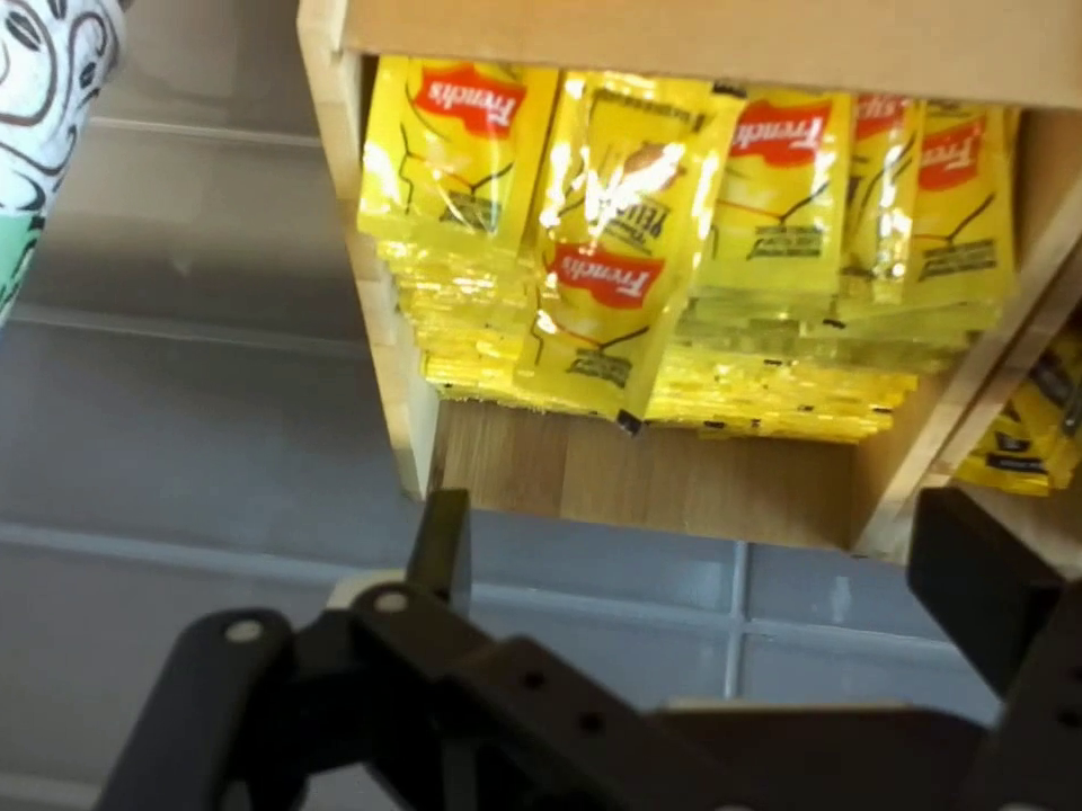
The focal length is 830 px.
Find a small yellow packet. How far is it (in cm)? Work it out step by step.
Location: (457, 110)
Edges: (367, 137), (539, 168)
Apparent size = sqrt((539 - 367)^2 + (168 - 137)^2) = 175 px
True size: about 3.9 cm
Distance = focal length * true size / apparent size = 830 * 3.9 / 175 = 18.5 cm
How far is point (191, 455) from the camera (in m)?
0.374
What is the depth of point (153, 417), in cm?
37.9
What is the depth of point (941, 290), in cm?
19.3
